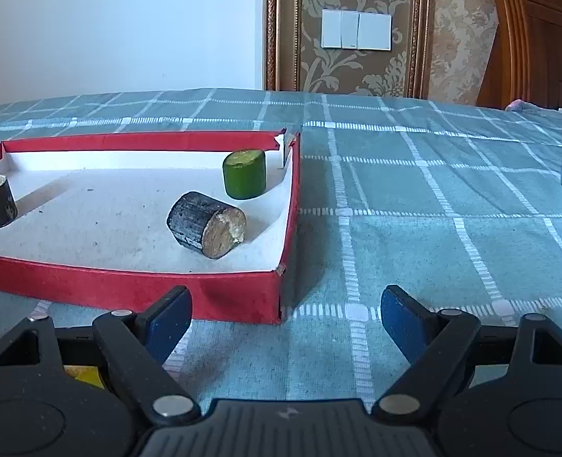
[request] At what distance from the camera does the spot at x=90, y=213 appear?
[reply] 10.9 in
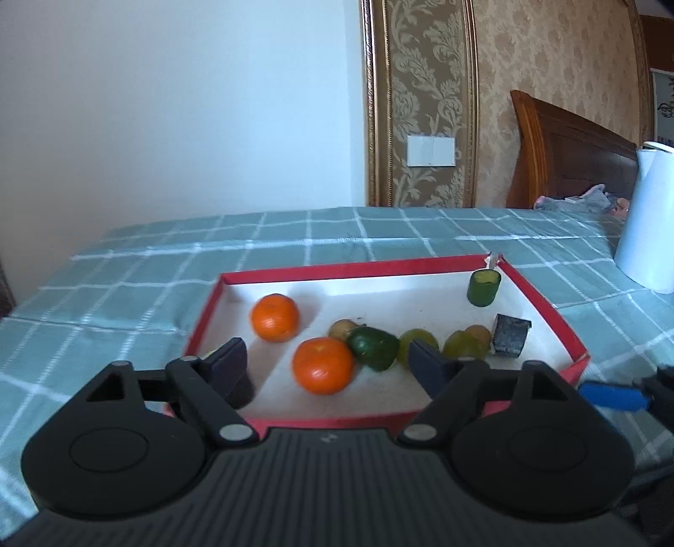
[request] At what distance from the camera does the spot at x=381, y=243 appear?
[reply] 18.5 in
